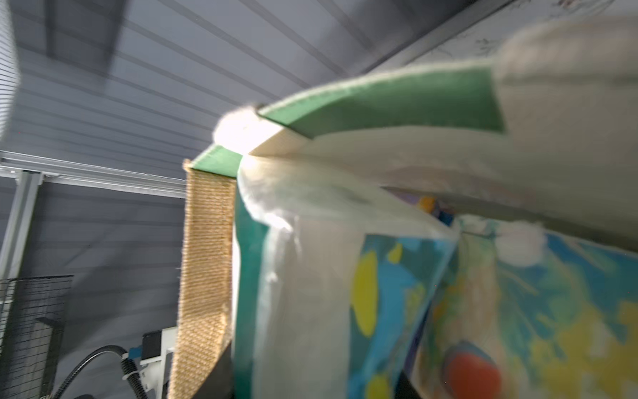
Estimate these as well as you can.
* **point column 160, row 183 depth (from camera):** 28 in.
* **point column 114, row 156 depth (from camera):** 22 in.
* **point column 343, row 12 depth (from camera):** 10 in.
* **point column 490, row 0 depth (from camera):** 10 in.
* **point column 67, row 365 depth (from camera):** 21 in.
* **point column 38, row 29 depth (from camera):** 10 in.
